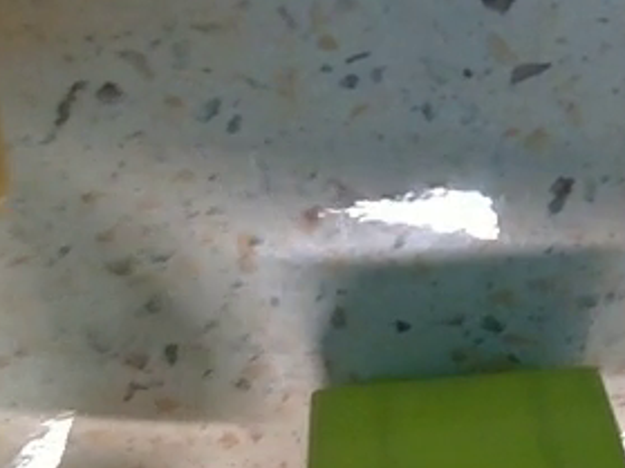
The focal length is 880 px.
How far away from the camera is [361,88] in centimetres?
8.1

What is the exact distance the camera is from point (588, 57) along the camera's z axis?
0.078 m

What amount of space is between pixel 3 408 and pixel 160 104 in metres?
0.044

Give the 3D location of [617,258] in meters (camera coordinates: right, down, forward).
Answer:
(0.033, 0.003, 0.090)

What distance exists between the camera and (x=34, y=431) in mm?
107

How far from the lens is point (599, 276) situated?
9.2 cm

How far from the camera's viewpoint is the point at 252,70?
0.081 metres

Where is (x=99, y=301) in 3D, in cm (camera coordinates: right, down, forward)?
(-2.2, 0.7, 9.6)

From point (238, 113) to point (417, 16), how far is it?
19 mm

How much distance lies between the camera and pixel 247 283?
0.094 metres

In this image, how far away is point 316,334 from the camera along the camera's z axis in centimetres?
9.8

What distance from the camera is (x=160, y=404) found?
0.342 feet

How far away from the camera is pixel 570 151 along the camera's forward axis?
83 mm

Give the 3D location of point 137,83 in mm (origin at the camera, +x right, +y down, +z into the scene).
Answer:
(-16, -14, 82)

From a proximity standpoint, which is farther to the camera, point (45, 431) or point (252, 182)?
point (45, 431)

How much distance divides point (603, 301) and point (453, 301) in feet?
0.055

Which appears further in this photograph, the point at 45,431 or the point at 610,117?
the point at 45,431

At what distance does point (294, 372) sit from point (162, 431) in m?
0.018

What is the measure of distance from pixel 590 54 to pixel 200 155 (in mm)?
38
